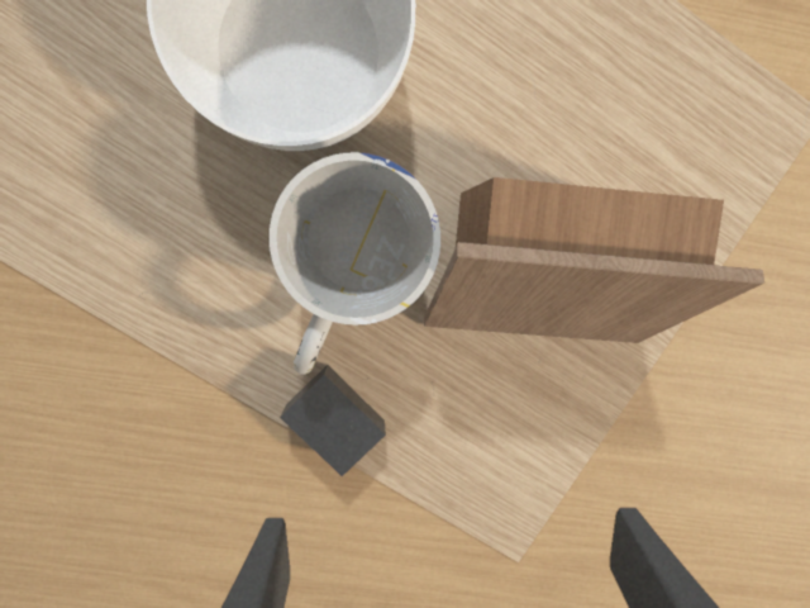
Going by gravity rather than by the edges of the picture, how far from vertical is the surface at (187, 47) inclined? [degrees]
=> 17 deg.
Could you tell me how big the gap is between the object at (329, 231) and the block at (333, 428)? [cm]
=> 1.1 cm.
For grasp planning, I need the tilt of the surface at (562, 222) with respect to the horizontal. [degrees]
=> 0 deg.
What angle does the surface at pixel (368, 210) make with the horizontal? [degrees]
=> 0 deg.
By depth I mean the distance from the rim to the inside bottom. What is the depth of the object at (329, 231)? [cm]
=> 7.0 cm.
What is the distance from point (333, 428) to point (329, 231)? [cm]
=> 11.1 cm.
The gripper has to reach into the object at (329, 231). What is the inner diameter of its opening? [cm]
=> 7.0 cm.
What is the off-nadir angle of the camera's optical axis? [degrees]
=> 8 deg.
